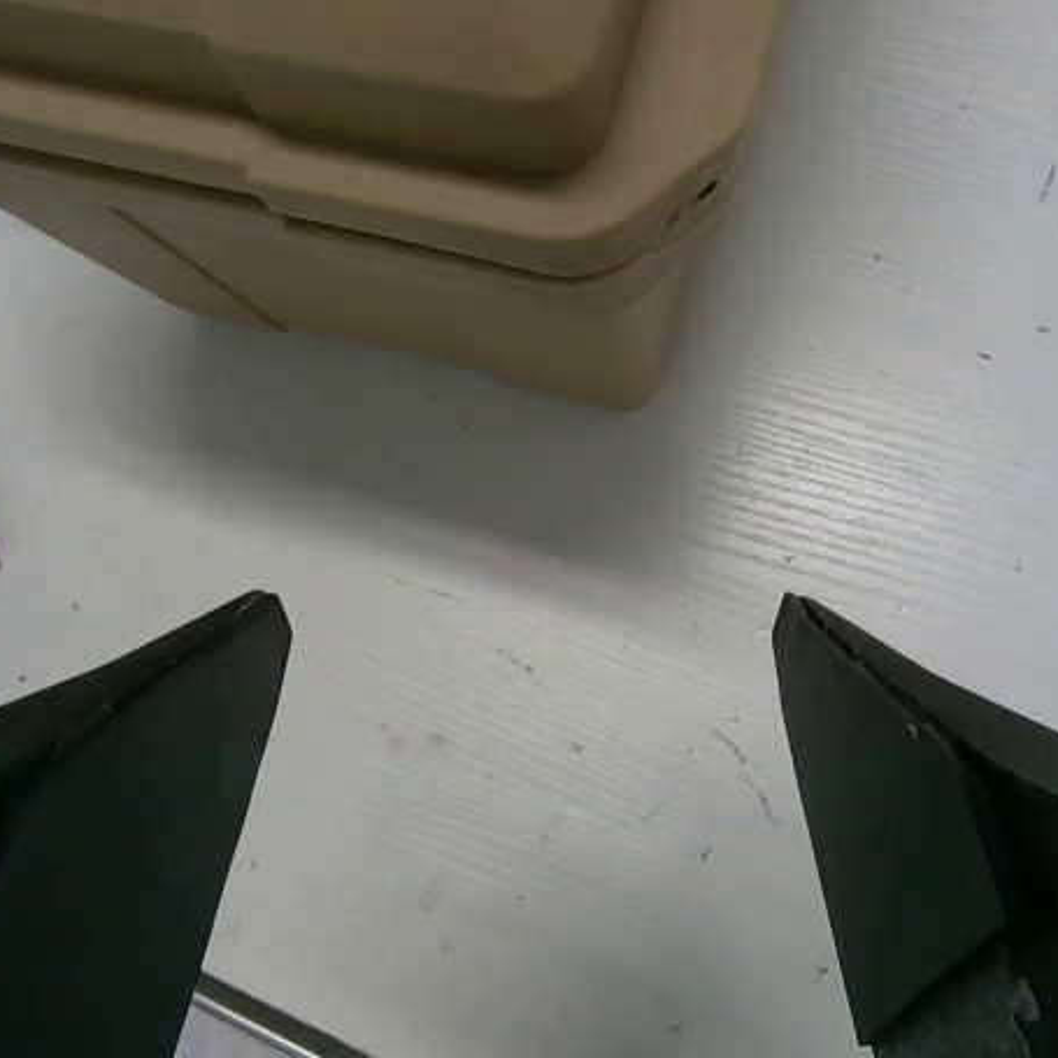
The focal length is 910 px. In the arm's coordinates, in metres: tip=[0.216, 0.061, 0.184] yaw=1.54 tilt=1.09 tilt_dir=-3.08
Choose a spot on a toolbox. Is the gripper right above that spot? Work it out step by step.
Toolbox: at (461, 152)
Going straight down, the gripper lands at: (631, 655)
Gap right in the picture ~ -0.009 m
Gap up in the picture ~ 0.076 m
Picture right, in the arm's axes = (cos(yaw), sin(yaw)) = (cos(1.54), sin(1.54)) = (0.031, 1.000)
Picture up, in the arm's axes = (-sin(yaw), cos(yaw)) = (-1.000, 0.031)
Move = gap right * picture right + gap up * picture up = -0.009 * (0.031, 1.000) + 0.076 * (-1.000, 0.031) = (-0.076, -0.007) m
Target = tip + move = (0.216, 0.061) + (-0.076, -0.007) = (0.140, 0.054) m
Distance to move = sqrt((-0.076)**2 + (-0.007)**2) = 0.076 m
Lined up (within 0.02 m)? 0.076 >= 0.02, so no
